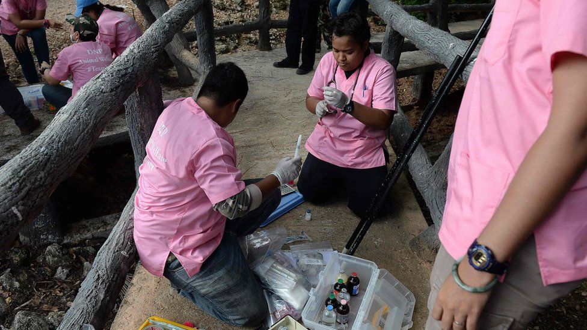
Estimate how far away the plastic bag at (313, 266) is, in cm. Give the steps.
Edges: (312, 242), (312, 287)
Physical size ≈ 26.2 cm
Size in pixels = 287 − 242 = 45 px
Focal length ≈ 410 px
Distance = focal length × physical size / size in pixels = 410 × 26.2 / 45 = 238.7 cm
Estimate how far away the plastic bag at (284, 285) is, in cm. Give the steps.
Edges: (257, 264), (306, 302)
Physical size ≈ 33.6 cm
Size in pixels = √((306 − 257)² + (302 − 264)²) = 62 px
Distance = focal length × physical size / size in pixels = 410 × 33.6 / 62 = 222.2 cm
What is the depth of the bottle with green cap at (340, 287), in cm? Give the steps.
Edges: (343, 280), (335, 293)
Physical size ≈ 8.2 cm
Size in pixels = √((343 − 335)² + (293 − 280)²) = 15 px
Distance = focal length × physical size / size in pixels = 410 × 8.2 / 15 = 224.1 cm
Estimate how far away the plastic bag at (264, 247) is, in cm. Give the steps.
Edges: (244, 254), (287, 233)
Physical size ≈ 29.6 cm
Size in pixels = √((287 − 244)² + (254 − 233)²) = 48 px
Distance = focal length × physical size / size in pixels = 410 × 29.6 / 48 = 252.8 cm
